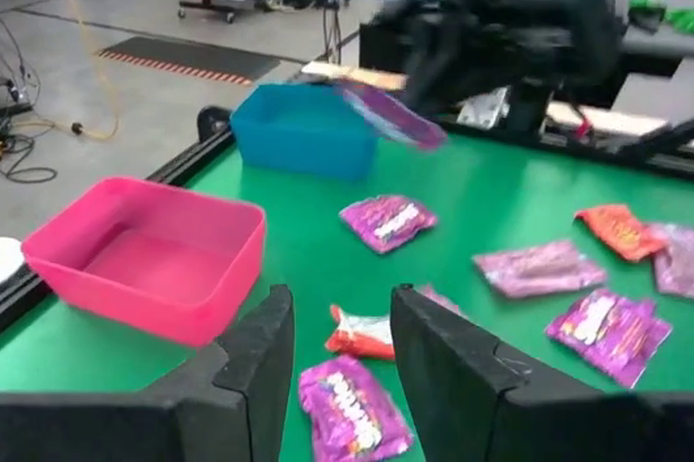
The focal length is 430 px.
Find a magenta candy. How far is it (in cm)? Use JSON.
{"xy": [360, 428], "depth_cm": 29.2}
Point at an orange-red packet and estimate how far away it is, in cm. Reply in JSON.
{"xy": [613, 224], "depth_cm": 44.5}
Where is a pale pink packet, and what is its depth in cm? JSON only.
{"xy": [544, 270], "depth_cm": 40.5}
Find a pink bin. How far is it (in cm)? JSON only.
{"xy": [146, 254], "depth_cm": 43.8}
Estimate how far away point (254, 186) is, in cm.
53.0
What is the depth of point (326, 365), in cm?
33.3
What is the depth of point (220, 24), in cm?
382.4
